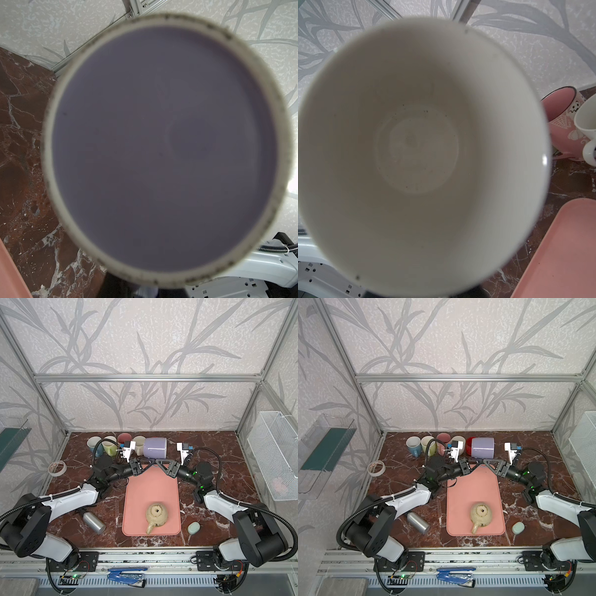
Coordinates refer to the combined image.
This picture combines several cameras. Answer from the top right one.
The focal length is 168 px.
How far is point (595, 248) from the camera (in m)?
0.243
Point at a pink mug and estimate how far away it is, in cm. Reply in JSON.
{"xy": [562, 128], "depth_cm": 29.8}
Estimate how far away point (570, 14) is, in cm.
37.2
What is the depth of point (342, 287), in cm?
38.7
